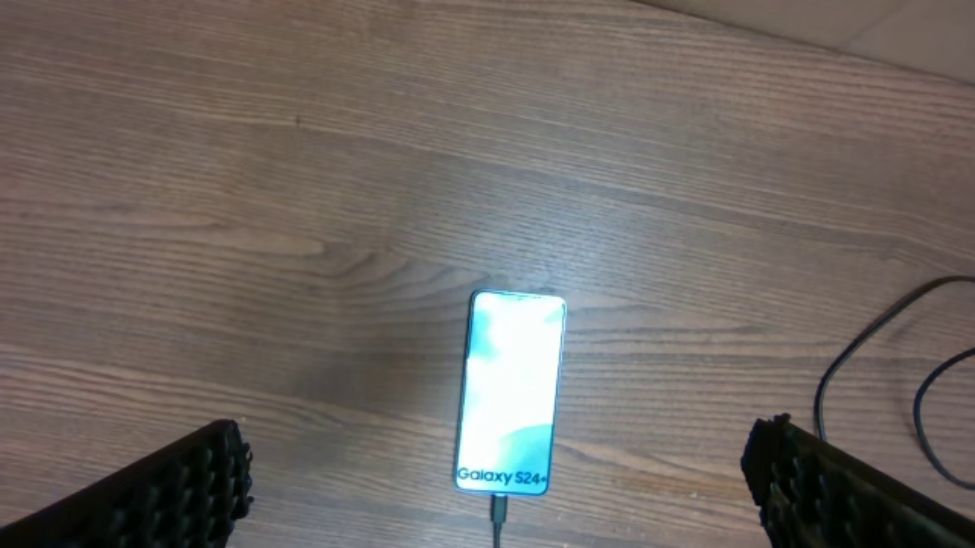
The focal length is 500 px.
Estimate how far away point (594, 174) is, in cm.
41.3
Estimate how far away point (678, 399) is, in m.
0.412
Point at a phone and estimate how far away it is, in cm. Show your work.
Position in the image: (495, 455)
Endpoints: (500, 492), (519, 294)
Span in the image = sqrt((519 - 500)^2 + (492 - 294)^2) = 199 px
True span ≈ 15.6 cm
Distance from the camera = focal length * true span / span in the image = 500 * 15.6 / 199 = 39.2 cm
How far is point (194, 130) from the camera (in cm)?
38.4
